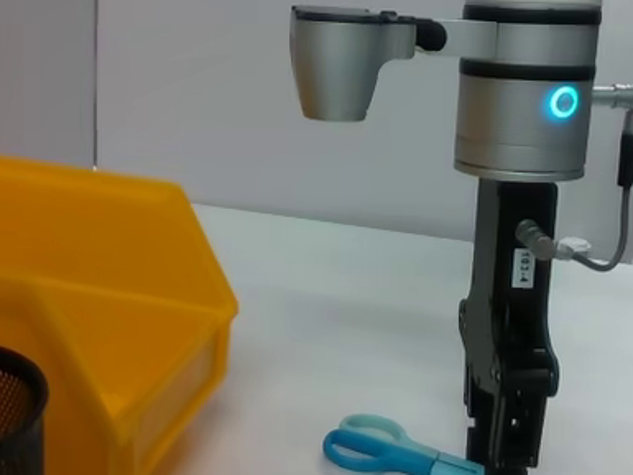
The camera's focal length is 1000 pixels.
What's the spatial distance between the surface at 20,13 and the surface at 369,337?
Roughly 337 mm.
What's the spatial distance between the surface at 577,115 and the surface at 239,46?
Roughly 480 mm.
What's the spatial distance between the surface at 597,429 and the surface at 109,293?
Roughly 270 mm.
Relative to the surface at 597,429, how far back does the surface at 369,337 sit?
Roughly 92 mm farther from the camera.
